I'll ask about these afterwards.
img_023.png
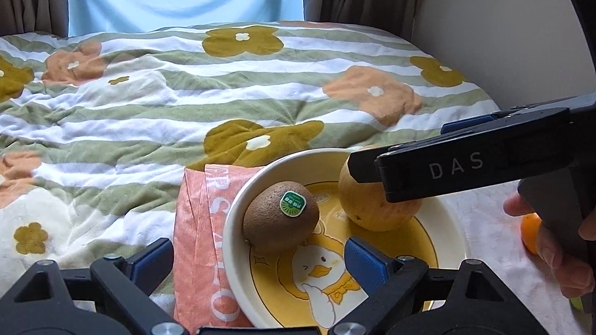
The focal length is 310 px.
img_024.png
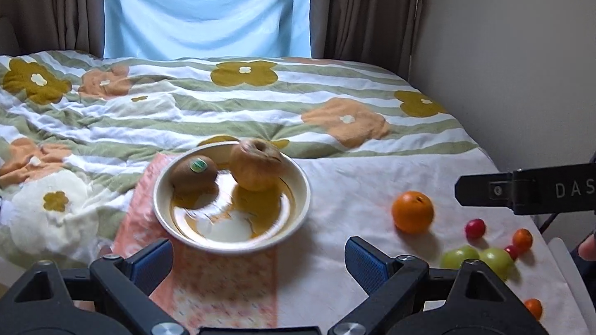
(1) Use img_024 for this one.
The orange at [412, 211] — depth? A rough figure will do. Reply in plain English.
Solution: The depth is 353 mm.
